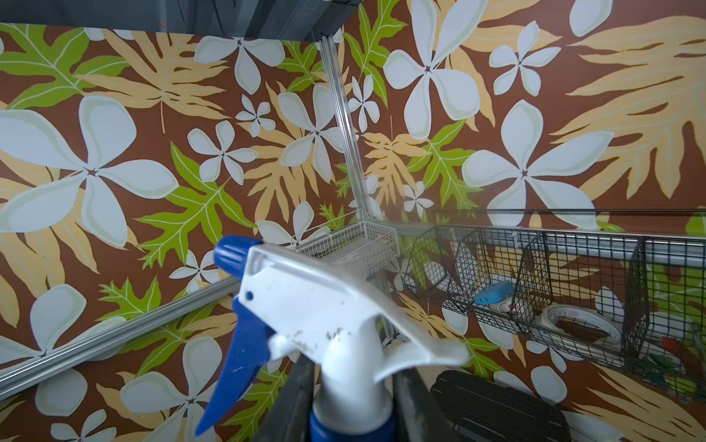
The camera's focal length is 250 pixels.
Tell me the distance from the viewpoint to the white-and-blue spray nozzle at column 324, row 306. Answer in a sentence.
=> The camera is separated from the white-and-blue spray nozzle at column 324, row 306 by 7.5 centimetres.
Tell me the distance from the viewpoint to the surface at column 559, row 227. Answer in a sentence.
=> The camera is separated from the surface at column 559, row 227 by 42.7 centimetres.
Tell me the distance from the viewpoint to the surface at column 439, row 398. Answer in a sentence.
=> The camera is separated from the surface at column 439, row 398 by 55.5 centimetres.
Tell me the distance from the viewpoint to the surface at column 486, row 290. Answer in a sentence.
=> The camera is separated from the surface at column 486, row 290 by 48.6 centimetres.
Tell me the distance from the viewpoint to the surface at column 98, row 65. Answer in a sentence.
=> The camera is separated from the surface at column 98, row 65 by 46.7 centimetres.
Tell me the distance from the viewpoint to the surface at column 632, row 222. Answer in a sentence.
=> The camera is separated from the surface at column 632, row 222 by 35.6 centimetres.
